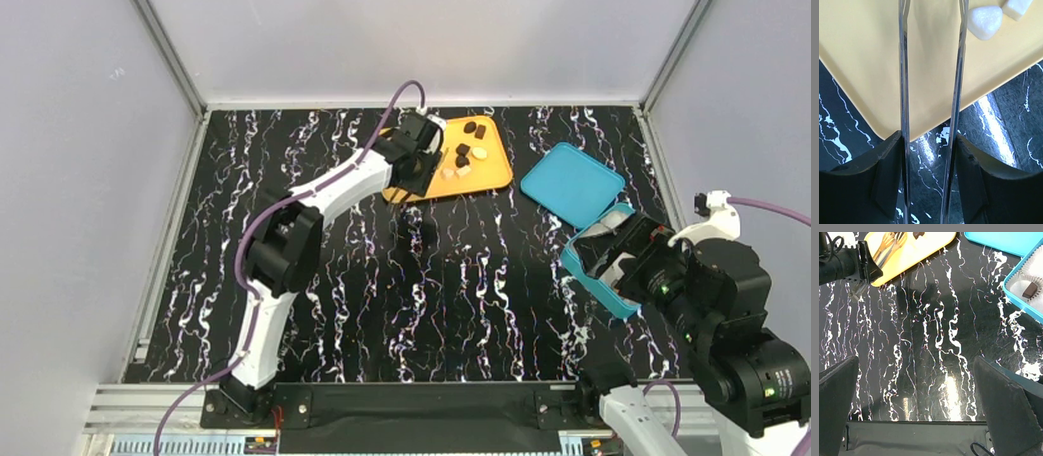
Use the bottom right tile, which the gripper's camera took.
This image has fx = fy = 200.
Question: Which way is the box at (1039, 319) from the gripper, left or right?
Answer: Right, that's it.

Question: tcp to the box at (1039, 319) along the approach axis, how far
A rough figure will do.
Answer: Approximately 18 cm.

